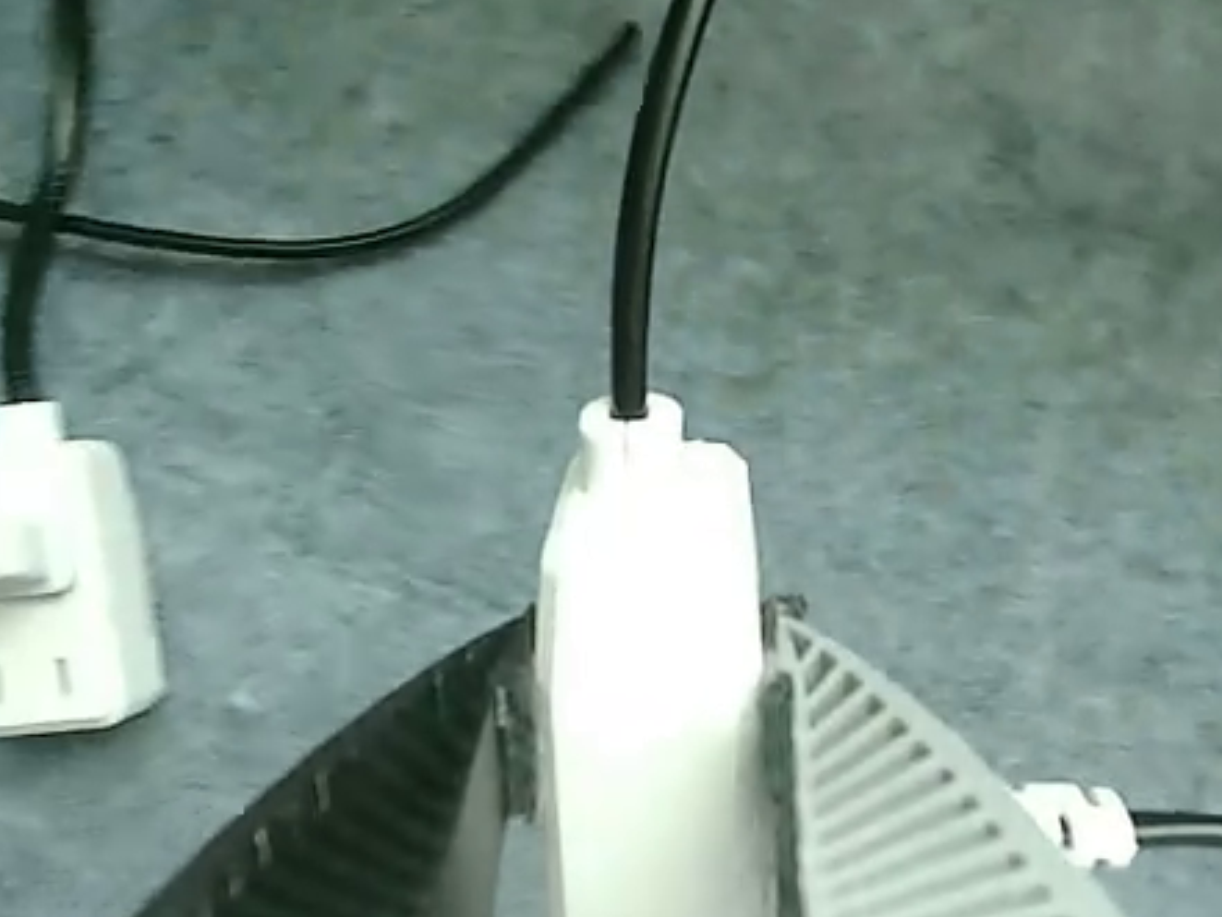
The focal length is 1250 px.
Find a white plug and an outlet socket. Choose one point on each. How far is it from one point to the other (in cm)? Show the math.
White plug: pixel (649, 713), depth ≈ 11.9 cm
Outlet socket: pixel (29, 652), depth ≈ 21.3 cm
Offset in the image plane ≈ 10.5 cm
Depth offset = 21.3 − 11.9 = 9.4 cm
Straight-line distance = √(offset in the image plane² + depth offset²) = √(10.5² + 9.4²) = 14.1 cm
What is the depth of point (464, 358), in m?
0.224
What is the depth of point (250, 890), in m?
0.090
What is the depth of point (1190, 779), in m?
0.221
